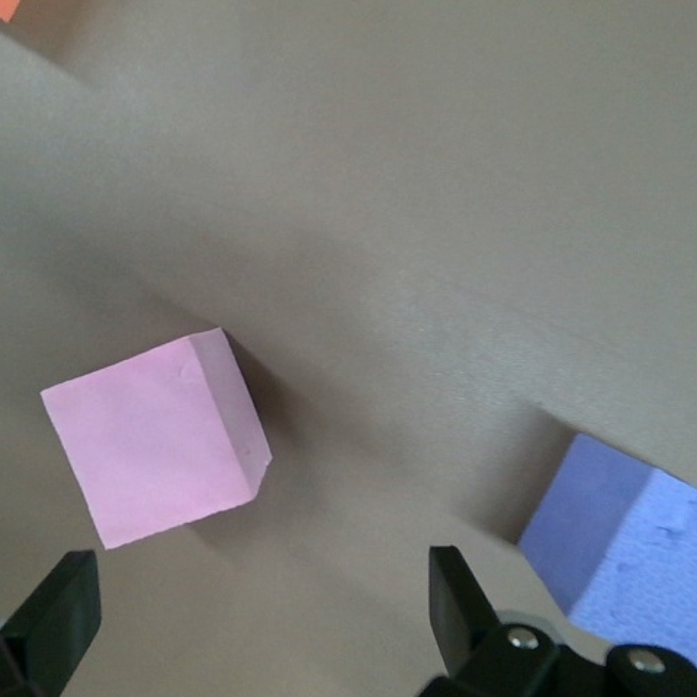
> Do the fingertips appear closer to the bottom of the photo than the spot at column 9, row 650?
No
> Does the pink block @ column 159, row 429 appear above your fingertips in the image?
Yes
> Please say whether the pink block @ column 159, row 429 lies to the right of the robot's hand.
No
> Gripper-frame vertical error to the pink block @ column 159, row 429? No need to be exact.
Up: 0.03m
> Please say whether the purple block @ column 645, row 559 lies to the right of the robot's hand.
Yes
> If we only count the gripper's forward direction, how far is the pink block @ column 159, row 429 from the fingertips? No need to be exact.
Approx. 0.04m
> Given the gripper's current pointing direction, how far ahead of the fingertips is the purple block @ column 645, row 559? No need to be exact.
Approx. 0.02m
